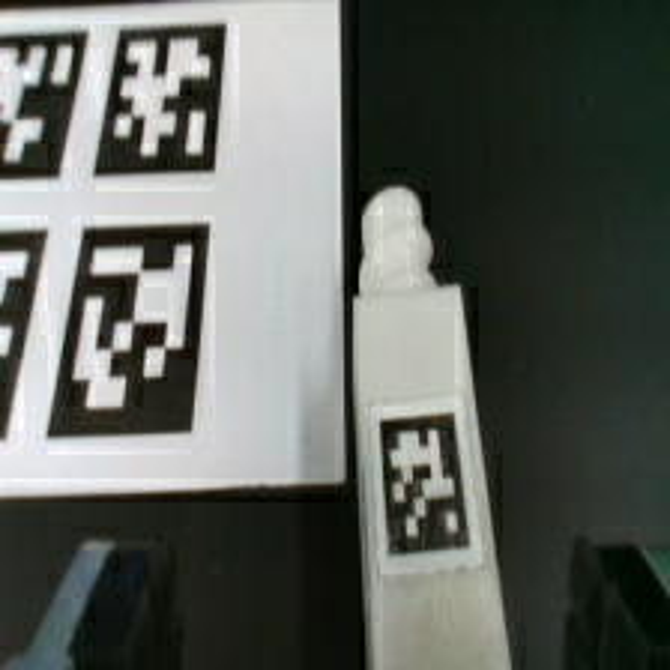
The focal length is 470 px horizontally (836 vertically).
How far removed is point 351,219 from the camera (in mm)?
176

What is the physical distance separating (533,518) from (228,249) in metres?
0.11

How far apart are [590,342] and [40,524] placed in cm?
17.9

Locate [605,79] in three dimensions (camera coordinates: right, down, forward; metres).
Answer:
(0.109, -0.058, 0.194)

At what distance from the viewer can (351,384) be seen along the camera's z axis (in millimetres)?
156

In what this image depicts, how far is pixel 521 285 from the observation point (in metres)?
0.17

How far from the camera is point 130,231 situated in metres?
0.17

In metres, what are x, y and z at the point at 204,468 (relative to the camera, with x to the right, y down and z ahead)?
(-0.042, 0.024, 0.149)

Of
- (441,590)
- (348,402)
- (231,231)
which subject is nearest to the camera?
(441,590)

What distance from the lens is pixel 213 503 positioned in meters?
0.15

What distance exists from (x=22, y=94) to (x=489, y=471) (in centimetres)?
20.1

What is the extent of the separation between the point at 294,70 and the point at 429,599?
0.14 meters

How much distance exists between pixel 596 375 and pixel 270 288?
11.1cm

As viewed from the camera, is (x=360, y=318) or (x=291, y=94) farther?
(x=291, y=94)

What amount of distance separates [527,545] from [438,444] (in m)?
0.04

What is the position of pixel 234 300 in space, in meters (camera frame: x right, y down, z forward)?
(-0.037, -0.006, 0.166)

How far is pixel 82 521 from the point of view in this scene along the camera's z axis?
5.69 inches

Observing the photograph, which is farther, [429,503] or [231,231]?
[231,231]

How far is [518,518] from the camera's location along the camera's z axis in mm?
143

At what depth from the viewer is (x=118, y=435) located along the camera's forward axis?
0.500 ft

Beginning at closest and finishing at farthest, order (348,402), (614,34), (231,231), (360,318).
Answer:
(360,318)
(348,402)
(231,231)
(614,34)

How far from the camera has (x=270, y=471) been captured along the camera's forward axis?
0.485 feet

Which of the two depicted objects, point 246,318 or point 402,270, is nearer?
point 402,270
